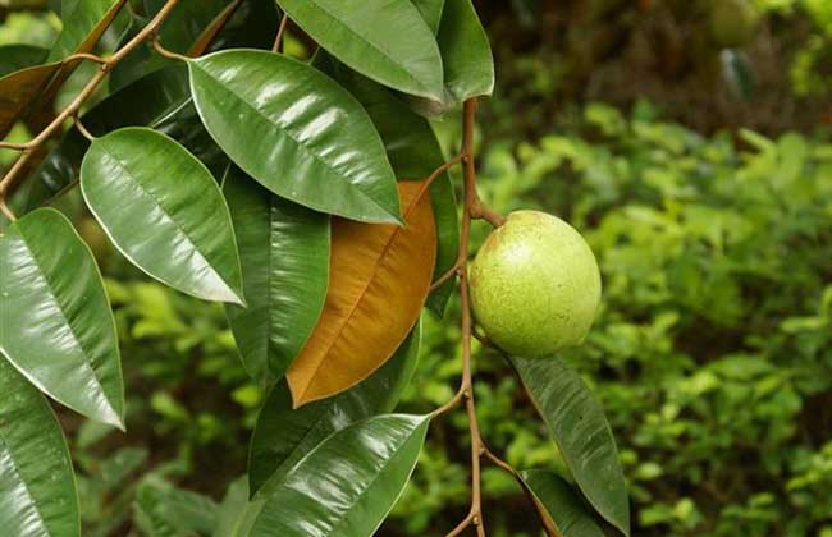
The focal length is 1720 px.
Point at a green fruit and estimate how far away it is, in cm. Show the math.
Position in the image: (535, 285)
Opposite edges: (533, 211), (536, 356)
Span in the image = √((536 − 533)² + (356 − 211)²) = 145 px
Physical span ≈ 7.0 cm
Depth = focal length × physical span / span in the image = 1720 × 7.0 / 145 = 83.0 cm
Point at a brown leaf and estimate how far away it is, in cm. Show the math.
Position in the image: (369, 297)
Opposite edges: (300, 404), (425, 184)
Span in the image = √((425 − 300)² + (404 − 184)²) = 253 px
Physical span ≈ 12.0 cm
Depth = focal length × physical span / span in the image = 1720 × 12.0 / 253 = 81.6 cm
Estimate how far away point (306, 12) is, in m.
0.80
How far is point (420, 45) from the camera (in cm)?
78.1
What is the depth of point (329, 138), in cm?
78.3
